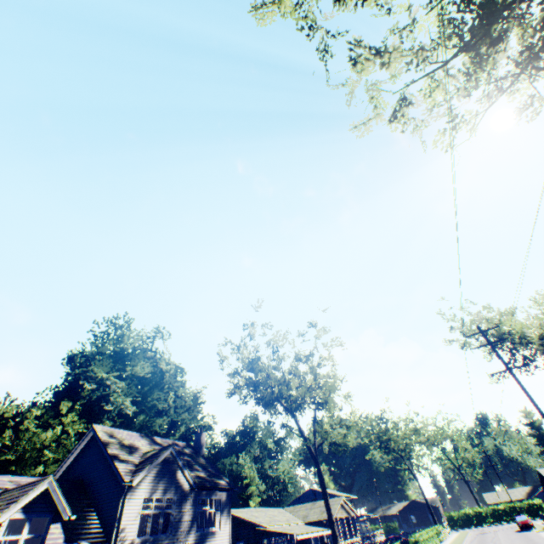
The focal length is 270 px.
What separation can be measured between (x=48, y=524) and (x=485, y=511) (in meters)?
89.0

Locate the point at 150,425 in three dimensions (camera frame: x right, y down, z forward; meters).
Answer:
(-22.21, 27.94, 49.53)

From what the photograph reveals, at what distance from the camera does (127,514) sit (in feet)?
52.7

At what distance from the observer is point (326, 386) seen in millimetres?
24406

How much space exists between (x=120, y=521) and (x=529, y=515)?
8706 cm

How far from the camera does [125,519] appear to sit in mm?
15883

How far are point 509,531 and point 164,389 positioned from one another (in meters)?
60.8

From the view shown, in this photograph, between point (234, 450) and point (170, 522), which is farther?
point (234, 450)

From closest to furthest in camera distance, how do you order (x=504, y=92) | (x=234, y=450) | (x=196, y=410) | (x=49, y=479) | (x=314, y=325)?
(x=504, y=92), (x=49, y=479), (x=314, y=325), (x=196, y=410), (x=234, y=450)

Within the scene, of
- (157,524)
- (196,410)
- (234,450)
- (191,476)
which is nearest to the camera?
(157,524)

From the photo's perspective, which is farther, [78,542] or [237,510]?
[237,510]

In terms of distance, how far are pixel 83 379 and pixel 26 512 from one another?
107 feet

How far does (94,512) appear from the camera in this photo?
55.5 ft

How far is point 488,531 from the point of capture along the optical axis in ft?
156

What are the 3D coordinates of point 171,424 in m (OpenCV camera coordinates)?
(-20.63, 31.25, 55.72)

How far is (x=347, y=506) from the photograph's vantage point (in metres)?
41.9

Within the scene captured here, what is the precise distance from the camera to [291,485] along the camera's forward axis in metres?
67.5

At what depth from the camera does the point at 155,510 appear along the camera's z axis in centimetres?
1756

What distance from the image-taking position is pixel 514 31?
25.9ft

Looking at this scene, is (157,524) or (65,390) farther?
(65,390)

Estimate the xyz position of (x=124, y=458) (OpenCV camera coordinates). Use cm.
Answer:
(-1023, 1294, 1886)

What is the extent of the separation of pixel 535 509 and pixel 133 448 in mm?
87076

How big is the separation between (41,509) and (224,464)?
220 ft
